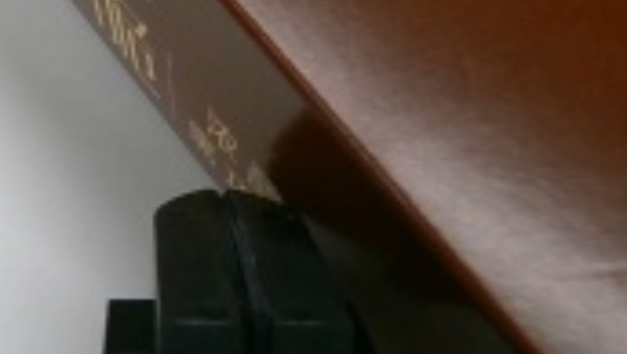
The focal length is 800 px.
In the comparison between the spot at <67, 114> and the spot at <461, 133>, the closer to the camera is the spot at <461, 133>.
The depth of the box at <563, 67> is 0.083 m.
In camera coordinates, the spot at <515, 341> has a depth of 0.075 m.
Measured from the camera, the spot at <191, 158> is 0.132 m away.
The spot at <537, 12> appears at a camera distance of 0.084 m.
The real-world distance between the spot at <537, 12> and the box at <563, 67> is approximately 0.006 m.
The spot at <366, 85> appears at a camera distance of 0.078 m.
